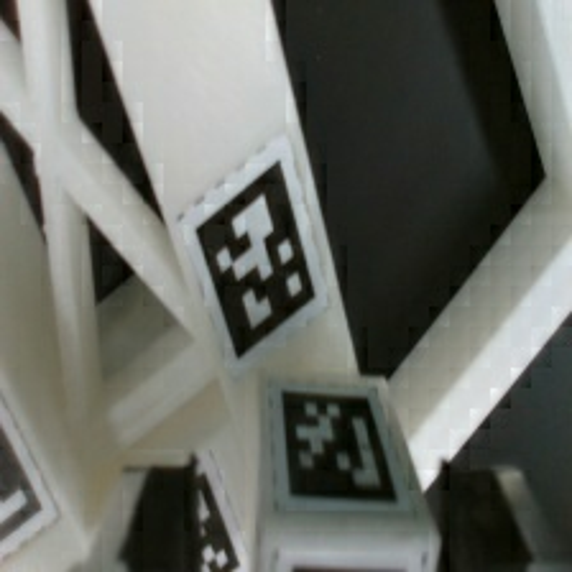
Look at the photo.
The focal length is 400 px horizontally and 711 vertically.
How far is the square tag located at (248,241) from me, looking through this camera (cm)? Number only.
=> 8.8
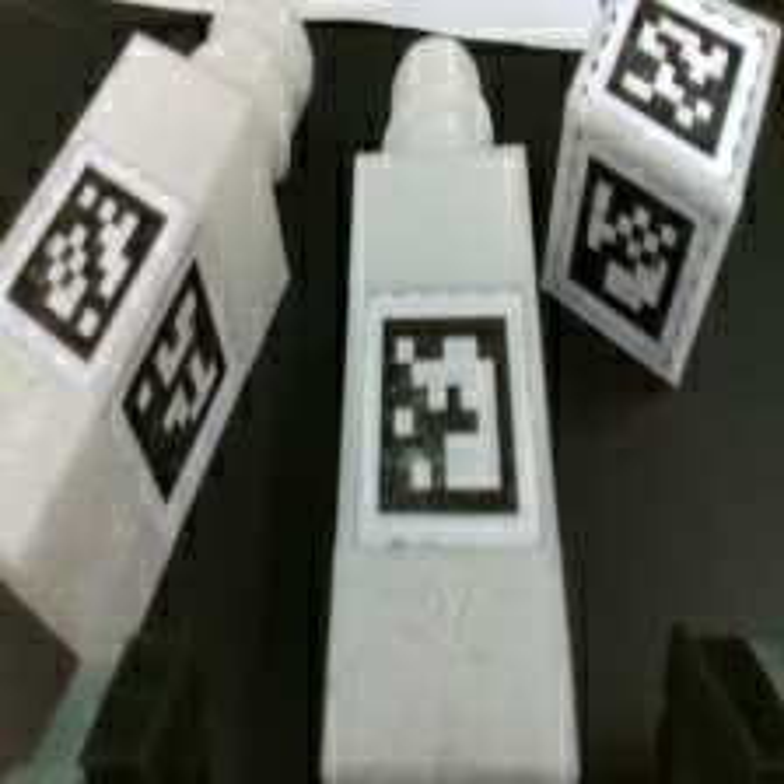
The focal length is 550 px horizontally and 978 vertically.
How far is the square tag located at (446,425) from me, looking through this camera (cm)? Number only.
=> 8.1
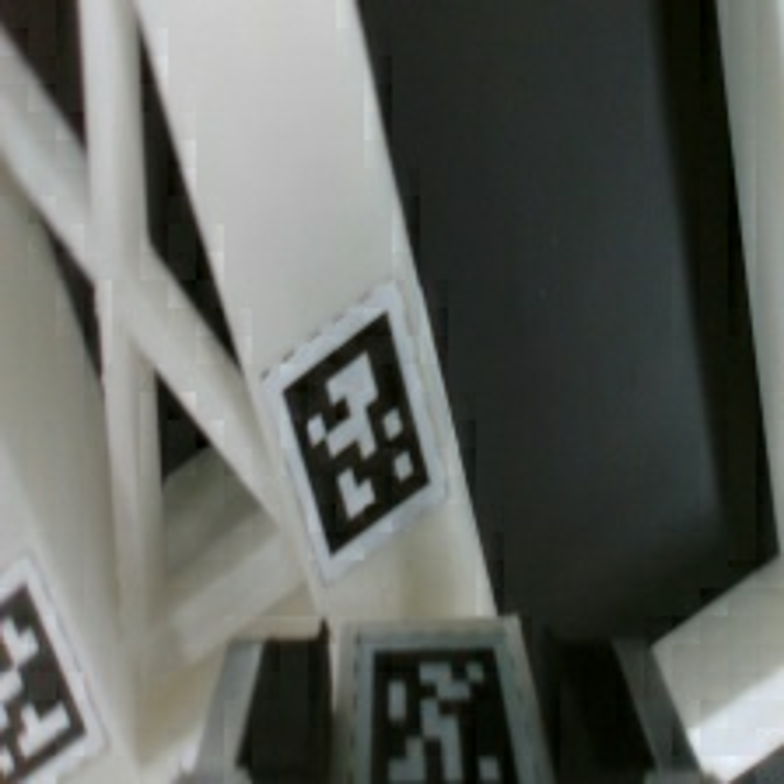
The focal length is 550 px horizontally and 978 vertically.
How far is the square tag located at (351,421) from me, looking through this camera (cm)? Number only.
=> 9.9
